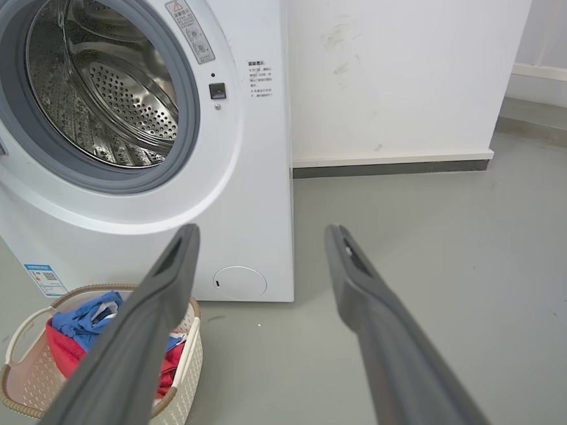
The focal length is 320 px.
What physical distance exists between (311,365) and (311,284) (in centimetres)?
20.1

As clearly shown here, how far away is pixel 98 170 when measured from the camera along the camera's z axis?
0.562 meters

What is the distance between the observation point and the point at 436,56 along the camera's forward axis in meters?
0.946

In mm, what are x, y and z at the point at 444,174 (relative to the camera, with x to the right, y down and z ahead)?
(554, -130, 1149)

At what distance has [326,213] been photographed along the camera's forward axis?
1.003 meters

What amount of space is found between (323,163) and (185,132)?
708mm

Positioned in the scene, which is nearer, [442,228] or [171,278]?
[171,278]

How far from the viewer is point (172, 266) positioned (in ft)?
0.288

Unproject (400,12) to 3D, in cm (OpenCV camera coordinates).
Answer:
(31.3, -54.0, 88.3)

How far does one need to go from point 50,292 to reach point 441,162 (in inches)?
48.14

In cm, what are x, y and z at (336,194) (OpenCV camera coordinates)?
(17.4, -6.2, 108.7)

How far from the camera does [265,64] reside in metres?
0.408

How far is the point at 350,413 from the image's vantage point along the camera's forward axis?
0.539 metres

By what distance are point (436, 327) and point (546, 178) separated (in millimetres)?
776

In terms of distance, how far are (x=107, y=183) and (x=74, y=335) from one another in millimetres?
263

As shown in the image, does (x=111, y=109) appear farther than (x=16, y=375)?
Yes

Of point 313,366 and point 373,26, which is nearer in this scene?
point 313,366

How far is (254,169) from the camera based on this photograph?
1.632ft

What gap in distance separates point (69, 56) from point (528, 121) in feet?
5.296

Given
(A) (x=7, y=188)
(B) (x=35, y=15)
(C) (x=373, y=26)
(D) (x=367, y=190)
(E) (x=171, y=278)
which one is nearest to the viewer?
(E) (x=171, y=278)

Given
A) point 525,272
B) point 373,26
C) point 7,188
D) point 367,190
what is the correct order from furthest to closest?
point 367,190 → point 373,26 → point 525,272 → point 7,188

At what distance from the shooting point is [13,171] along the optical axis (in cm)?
53.2

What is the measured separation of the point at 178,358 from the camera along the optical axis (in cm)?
53.0
